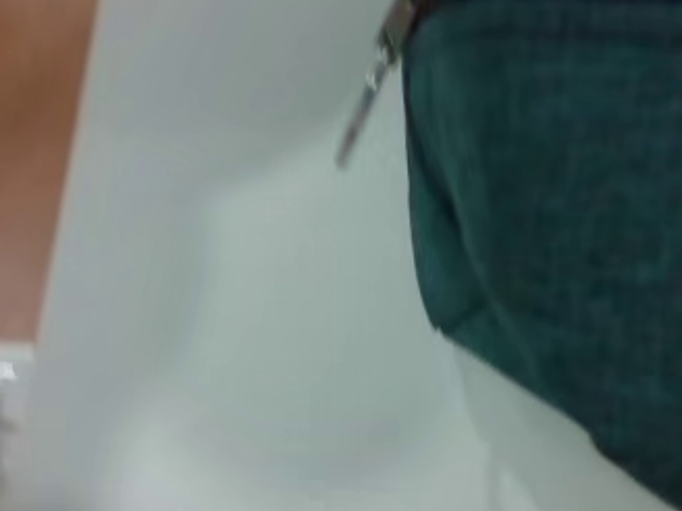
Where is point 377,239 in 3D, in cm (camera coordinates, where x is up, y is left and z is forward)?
(0.4, -0.9, 32.1)

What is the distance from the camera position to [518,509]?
0.292 metres

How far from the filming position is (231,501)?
0.303 meters

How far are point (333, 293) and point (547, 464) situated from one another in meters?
0.069

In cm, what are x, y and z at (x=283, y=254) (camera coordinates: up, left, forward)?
(0.0, 1.5, 32.4)

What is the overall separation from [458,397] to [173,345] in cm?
7.3

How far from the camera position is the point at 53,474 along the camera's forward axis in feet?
1.023

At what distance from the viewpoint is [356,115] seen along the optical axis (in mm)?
330

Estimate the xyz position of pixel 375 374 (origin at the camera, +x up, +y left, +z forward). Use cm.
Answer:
(-2.9, -0.8, 30.9)

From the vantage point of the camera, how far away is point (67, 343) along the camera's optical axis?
0.325m

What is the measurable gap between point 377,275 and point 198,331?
47mm

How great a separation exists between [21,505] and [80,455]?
0.018 m

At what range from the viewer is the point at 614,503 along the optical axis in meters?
0.289

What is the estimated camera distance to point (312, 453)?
0.997 ft

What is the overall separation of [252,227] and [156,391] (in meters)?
0.049

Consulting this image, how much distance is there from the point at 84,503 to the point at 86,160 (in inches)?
3.62

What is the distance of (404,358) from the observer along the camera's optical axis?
30.9 cm

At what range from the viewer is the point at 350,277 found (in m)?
0.319
